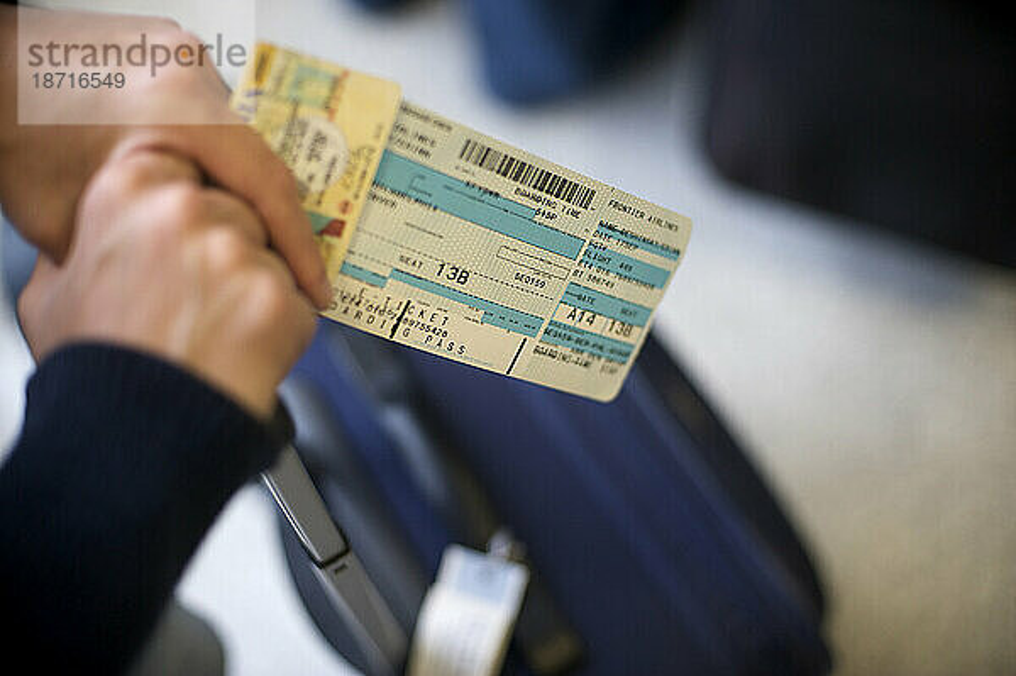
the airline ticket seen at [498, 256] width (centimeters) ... 8.6
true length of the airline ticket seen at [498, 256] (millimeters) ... 187
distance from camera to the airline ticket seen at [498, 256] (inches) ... 16.3
